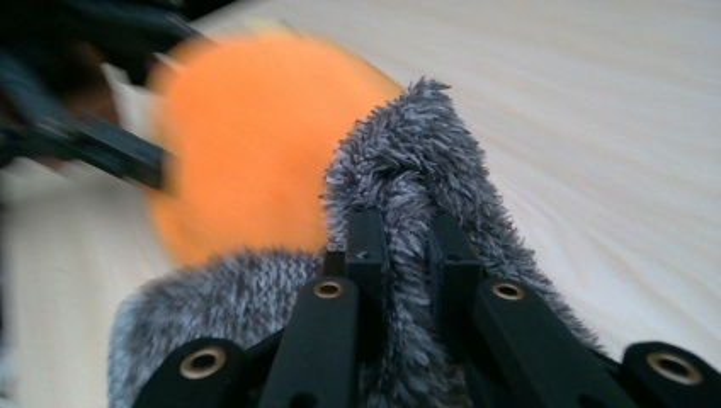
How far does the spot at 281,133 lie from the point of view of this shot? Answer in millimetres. About 131 millimetres
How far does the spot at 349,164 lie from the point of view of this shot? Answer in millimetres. About 111 millimetres
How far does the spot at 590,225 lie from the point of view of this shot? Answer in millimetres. About 180 millimetres
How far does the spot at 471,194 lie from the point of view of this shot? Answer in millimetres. About 109 millimetres
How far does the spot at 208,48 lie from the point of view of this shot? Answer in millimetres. About 147 millimetres
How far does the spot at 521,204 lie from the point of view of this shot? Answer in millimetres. About 196 millimetres
